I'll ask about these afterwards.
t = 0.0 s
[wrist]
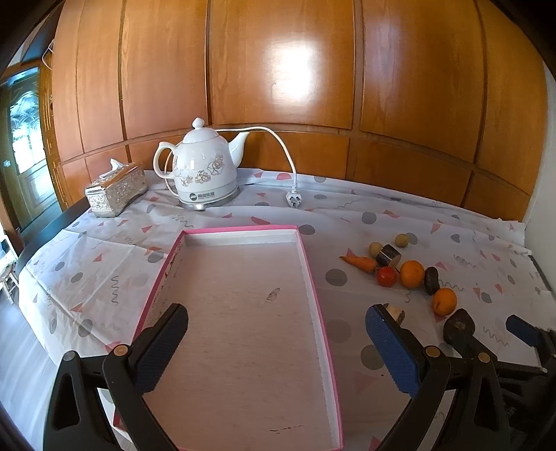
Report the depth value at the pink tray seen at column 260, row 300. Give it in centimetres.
24 cm
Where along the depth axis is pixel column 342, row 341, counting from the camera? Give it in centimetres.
20 cm
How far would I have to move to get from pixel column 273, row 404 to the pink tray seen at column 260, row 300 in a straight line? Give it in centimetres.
12 cm
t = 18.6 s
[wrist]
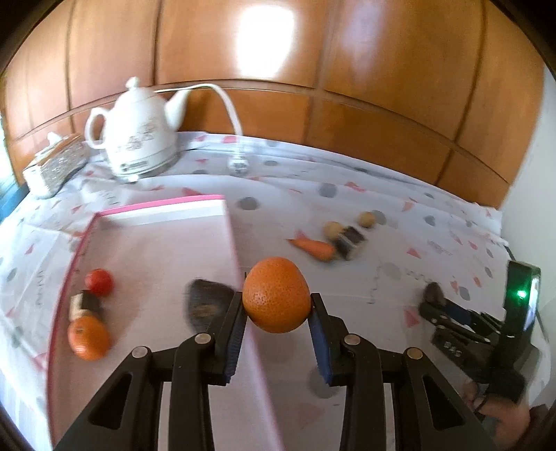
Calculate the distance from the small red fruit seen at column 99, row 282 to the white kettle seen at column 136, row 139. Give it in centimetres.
25 cm
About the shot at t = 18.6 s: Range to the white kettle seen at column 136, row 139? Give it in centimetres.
27 cm
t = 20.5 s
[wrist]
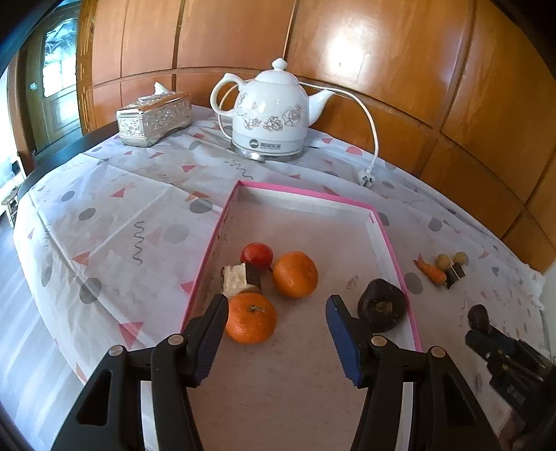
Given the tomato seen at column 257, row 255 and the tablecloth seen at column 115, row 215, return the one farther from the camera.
The tablecloth
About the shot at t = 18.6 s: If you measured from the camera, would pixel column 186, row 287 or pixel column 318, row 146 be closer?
Pixel column 186, row 287
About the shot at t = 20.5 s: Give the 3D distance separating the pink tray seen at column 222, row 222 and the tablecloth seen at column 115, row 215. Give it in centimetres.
16 cm
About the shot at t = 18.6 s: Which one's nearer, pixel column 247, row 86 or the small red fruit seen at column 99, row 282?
The small red fruit seen at column 99, row 282
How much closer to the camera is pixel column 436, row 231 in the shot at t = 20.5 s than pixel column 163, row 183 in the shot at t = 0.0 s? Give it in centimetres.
24 cm
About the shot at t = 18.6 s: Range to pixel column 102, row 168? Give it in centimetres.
35 cm
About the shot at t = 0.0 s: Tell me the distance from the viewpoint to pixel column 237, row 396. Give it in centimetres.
15 cm
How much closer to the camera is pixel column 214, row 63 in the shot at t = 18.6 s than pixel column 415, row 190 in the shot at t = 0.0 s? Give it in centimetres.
16 cm
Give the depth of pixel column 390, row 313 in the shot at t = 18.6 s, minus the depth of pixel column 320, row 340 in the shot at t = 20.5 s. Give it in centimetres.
4 cm
